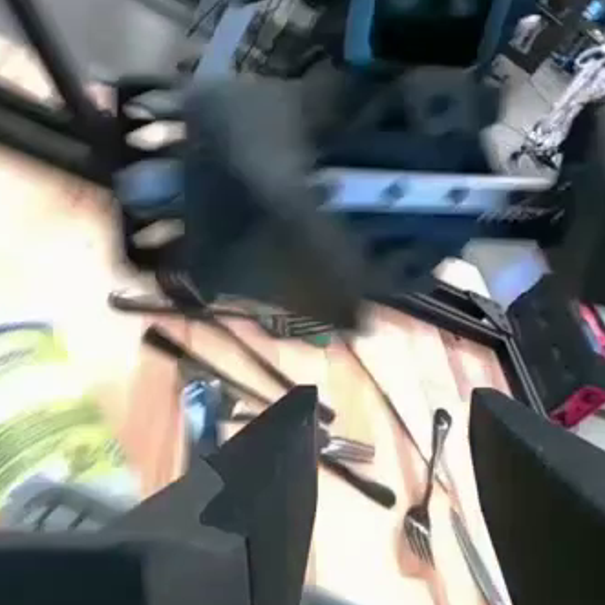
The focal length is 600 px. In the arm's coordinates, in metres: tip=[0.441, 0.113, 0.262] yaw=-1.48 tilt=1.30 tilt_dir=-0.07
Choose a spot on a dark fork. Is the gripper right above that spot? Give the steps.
Dark fork: at (415, 523)
Spot straight below the gripper: below the image
Offset right in the image ≈ 0.216 m
Offset up in the image ≈ 0.196 m
Image right, in the arm's axes = (cos(yaw), sin(yaw)) = (cos(-1.48), sin(-1.48)) = (0.091, -0.996)
Image up, in the arm's axes = (-sin(yaw), cos(yaw)) = (0.996, 0.091)
Move = offset right · image right + offset up · image up = 0.216 · (0.091, -0.996) + 0.196 · (0.996, 0.091) = (0.215, -0.197) m
New position = tip + move = (0.441, 0.113) + (0.215, -0.197) = (0.656, -0.084) m
Distance to move = √(0.215² + (-0.197)²) = 0.292 m
Lined up (within 0.02 m)? 0.292 ≥ 0.02, so no
